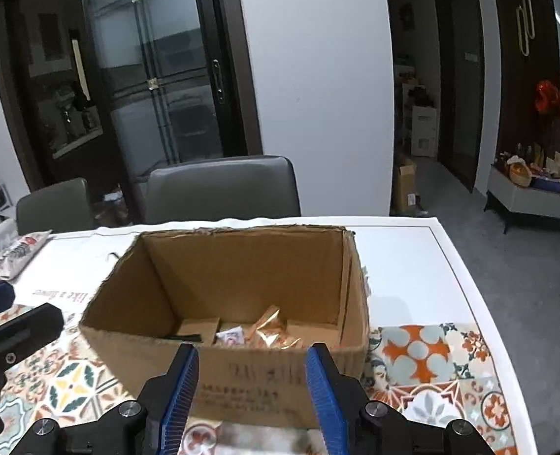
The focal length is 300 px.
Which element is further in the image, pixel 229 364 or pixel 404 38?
pixel 404 38

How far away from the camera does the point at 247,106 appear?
123.8 cm

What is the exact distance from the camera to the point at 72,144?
1.965 meters

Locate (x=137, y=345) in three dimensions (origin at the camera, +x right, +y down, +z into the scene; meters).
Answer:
(-0.105, 0.085, 0.193)

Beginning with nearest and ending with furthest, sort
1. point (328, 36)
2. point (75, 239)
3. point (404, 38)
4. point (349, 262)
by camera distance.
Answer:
point (349, 262)
point (75, 239)
point (328, 36)
point (404, 38)

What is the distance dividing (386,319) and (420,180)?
2.543 m

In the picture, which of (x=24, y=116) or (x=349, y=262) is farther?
(x=24, y=116)

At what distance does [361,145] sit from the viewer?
1.286 meters

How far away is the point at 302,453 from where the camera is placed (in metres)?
0.233

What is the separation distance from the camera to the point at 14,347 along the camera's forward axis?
0.079 m

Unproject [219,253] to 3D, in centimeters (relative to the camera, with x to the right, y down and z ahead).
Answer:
(-6.4, 2.8, 32.1)

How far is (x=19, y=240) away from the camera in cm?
59.6

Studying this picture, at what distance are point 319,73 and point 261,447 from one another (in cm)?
125.8

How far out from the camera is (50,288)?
19.50 inches

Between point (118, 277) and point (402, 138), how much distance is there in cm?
357.0

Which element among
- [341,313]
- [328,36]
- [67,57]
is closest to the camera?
[341,313]

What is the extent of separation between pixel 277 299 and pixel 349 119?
3.565ft

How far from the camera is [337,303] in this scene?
343 millimetres

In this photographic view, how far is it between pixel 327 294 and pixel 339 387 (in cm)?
25.6

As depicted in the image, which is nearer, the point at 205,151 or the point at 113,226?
the point at 205,151

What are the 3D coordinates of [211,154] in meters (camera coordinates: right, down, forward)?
(-0.341, -0.375, 1.487)

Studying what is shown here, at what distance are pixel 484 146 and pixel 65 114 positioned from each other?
3.770m

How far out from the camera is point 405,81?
10.258ft
